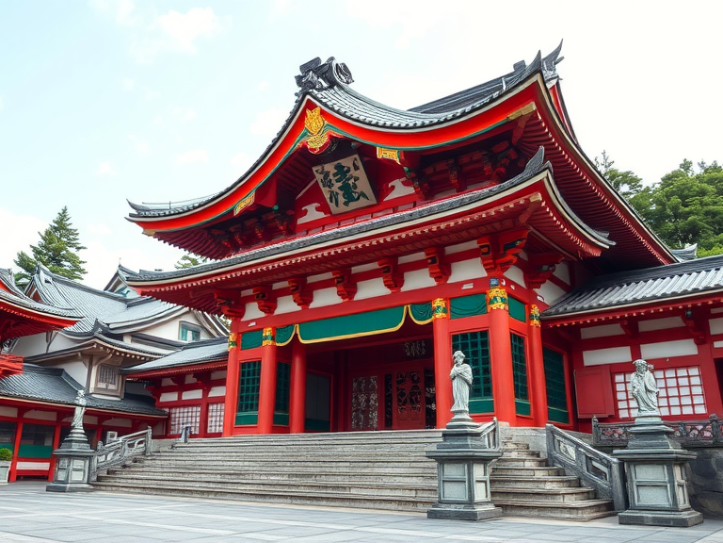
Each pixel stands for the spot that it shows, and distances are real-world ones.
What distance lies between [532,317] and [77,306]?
92.6ft

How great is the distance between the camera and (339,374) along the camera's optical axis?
2147 centimetres

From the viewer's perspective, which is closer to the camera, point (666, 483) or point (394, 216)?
point (666, 483)

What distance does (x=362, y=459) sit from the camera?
45.1 feet

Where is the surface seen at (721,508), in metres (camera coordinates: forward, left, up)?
(11.76, -6.87, -4.52)

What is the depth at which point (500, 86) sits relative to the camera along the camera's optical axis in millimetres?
18808

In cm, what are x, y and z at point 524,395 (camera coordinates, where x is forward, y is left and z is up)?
(1479, -396, -301)

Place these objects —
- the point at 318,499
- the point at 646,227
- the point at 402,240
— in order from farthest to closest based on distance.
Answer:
the point at 646,227
the point at 402,240
the point at 318,499

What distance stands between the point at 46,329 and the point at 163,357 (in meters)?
5.43

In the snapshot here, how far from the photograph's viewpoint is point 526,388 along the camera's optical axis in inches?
588

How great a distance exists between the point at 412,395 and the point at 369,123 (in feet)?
29.6

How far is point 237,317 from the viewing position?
1999 cm

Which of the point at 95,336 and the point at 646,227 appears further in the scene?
the point at 95,336

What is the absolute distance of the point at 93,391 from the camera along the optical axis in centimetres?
2786

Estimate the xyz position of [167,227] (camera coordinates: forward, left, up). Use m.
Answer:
(20.63, 6.74, 1.52)

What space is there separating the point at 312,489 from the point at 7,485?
1392cm

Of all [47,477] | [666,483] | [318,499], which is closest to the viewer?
[666,483]

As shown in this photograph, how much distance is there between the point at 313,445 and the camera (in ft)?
50.9

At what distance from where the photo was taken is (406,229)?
14697 mm

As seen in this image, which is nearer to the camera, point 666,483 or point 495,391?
point 666,483

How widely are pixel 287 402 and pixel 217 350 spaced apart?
9954 mm

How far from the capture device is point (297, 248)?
16.4m

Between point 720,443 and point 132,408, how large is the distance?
23138 millimetres
